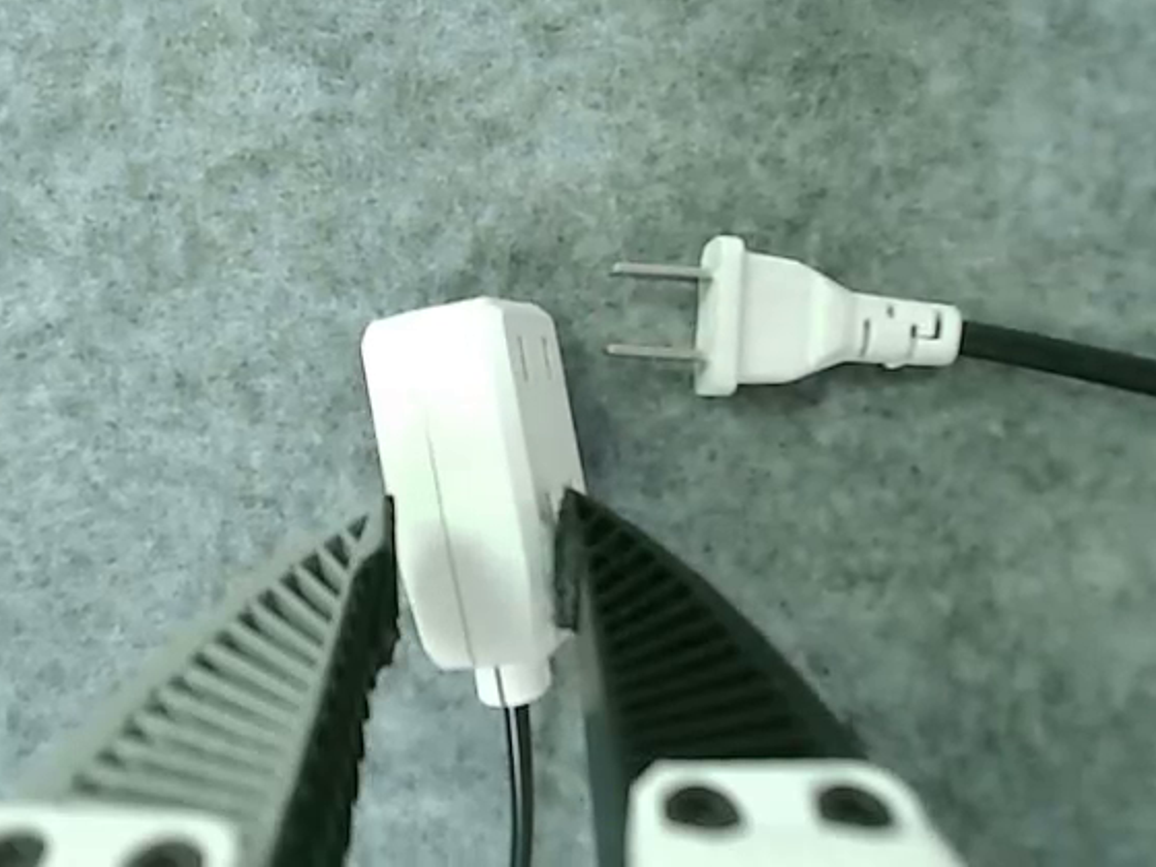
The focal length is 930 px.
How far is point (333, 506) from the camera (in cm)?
15.3
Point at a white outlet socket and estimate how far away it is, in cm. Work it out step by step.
Position in the image: (467, 434)
Endpoints: (451, 304), (524, 703)
Size in the image = sqrt((524 - 451)**2 + (703 - 304)**2) = 406 px
Actual size ~ 5.6 cm
Distance from the camera = focal length * actual size / size in the image = 930 * 5.6 / 406 = 12.8 cm
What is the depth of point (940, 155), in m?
0.15
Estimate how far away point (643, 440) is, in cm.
15.1
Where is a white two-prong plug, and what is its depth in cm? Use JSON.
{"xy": [773, 316], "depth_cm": 13.9}
